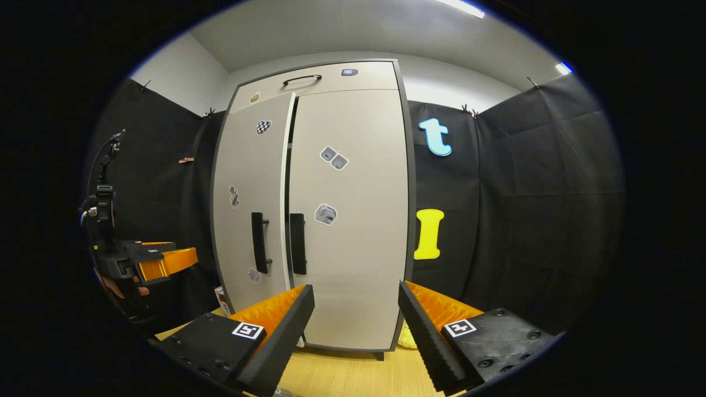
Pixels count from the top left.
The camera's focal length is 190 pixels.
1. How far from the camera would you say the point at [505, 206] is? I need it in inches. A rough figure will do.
30 inches.
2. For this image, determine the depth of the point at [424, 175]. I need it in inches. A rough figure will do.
40 inches.
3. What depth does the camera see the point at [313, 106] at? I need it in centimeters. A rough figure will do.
39 centimeters.
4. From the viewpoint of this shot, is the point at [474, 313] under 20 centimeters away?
Yes.
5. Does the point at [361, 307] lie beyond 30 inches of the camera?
No.
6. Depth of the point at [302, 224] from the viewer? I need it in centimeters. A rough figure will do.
36 centimeters.
